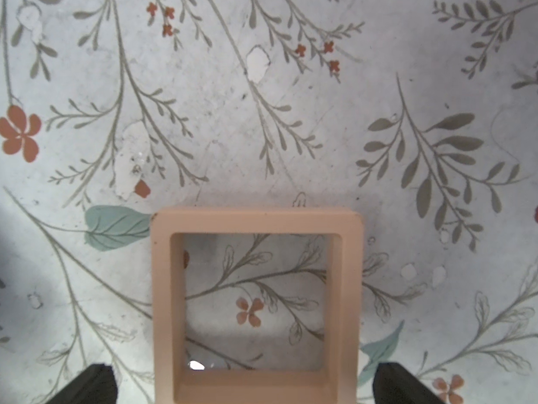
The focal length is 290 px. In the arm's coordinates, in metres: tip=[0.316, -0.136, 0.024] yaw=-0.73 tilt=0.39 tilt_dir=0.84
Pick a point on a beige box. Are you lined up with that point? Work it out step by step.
Beige box: pixel (196, 396)
Going straight down, the gripper lands at: (252, 346)
Offset right in the image ≈ -0.020 m
Offset up in the image ≈ -0.012 m
Image right, in the arm's axes = (cos(yaw), sin(yaw)) = (cos(-0.73), sin(-0.73)) = (0.745, -0.667)
Image up, in the arm's axes = (-sin(yaw), cos(yaw)) = (0.667, 0.745)
Move = offset right × image right + offset up × image up = -0.020 × (0.745, -0.667) + (-0.012) × (0.667, 0.745) = (-0.023, 0.004) m
New position = tip + move = (0.316, -0.136) + (-0.023, 0.004) = (0.293, -0.132) m
Length of the move = √((-0.023)² + 0.004²) = 0.023 m
Lined up (within 0.02 m)? 0.023 ≥ 0.02, so no
